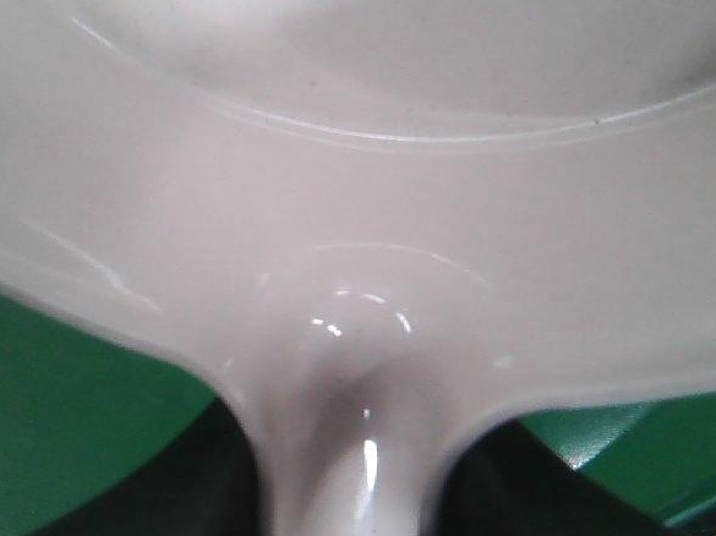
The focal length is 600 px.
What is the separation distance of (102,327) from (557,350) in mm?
102

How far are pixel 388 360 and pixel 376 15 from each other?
0.061 metres

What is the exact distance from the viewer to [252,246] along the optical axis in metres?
0.109

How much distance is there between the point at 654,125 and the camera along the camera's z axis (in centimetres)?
11.0

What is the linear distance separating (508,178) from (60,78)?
0.273ft

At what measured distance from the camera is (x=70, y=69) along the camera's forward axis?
0.108 metres

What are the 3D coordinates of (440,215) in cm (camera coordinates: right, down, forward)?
(1.5, -1.0, 11.1)

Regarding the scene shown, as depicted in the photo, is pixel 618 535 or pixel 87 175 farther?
pixel 87 175

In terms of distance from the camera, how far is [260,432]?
8.9cm

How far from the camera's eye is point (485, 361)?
102mm

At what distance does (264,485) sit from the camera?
8.7 cm

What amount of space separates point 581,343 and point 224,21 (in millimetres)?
85

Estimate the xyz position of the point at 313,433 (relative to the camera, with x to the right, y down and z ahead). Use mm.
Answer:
(-7, 26, 96)

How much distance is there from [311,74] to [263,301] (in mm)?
43

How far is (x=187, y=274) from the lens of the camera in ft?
0.353

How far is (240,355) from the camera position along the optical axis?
10.4 cm

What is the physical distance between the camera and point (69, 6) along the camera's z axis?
4.20 inches

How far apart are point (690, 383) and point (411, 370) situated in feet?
0.271

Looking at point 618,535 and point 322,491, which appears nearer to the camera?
point 618,535

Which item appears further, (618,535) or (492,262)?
(492,262)

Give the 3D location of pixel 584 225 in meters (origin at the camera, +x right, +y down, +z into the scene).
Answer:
(0.040, -0.008, 0.108)
